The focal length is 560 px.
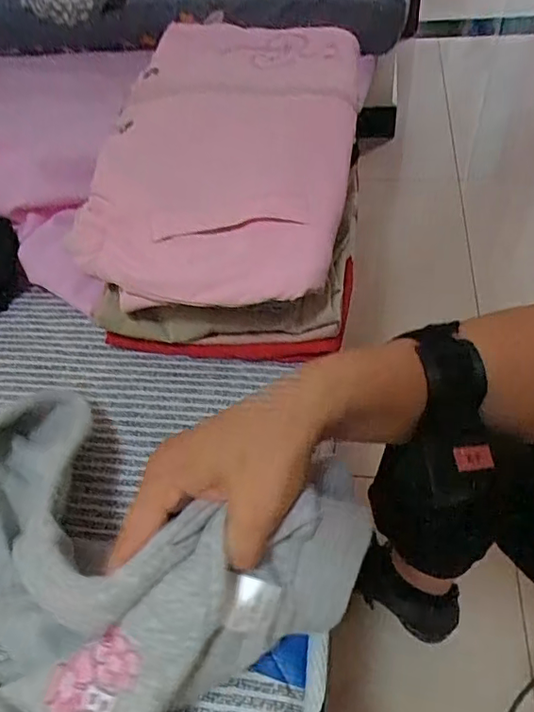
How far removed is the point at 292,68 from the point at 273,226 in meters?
0.200

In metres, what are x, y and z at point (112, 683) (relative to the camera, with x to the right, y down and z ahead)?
(-0.070, 0.147, 0.252)

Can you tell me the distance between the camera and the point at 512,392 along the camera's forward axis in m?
0.340

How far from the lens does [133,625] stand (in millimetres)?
251

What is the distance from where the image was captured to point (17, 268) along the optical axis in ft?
1.753

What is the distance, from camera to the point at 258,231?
15.41 inches

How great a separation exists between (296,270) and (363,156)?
3.627 ft

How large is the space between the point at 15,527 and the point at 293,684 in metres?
0.200

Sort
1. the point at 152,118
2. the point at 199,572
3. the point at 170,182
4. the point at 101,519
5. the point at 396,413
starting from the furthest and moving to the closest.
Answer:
1. the point at 152,118
2. the point at 170,182
3. the point at 101,519
4. the point at 396,413
5. the point at 199,572

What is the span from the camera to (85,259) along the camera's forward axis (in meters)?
0.413

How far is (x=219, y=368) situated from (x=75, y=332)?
143 millimetres

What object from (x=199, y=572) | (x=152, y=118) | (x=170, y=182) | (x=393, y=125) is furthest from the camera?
(x=393, y=125)

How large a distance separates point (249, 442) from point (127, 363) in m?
0.247

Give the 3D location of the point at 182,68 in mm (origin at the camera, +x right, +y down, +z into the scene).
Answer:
(-78, -266, 518)

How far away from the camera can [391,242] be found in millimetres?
1609

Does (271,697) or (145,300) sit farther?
(145,300)

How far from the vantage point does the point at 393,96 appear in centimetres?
145.8

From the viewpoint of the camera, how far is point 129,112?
1.648 feet

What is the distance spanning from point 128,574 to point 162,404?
0.203m

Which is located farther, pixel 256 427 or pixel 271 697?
pixel 271 697

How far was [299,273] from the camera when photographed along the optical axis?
1.252 feet

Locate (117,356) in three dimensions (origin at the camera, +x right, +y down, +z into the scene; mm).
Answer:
(-129, 0, 482)

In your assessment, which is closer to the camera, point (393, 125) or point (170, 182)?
point (170, 182)
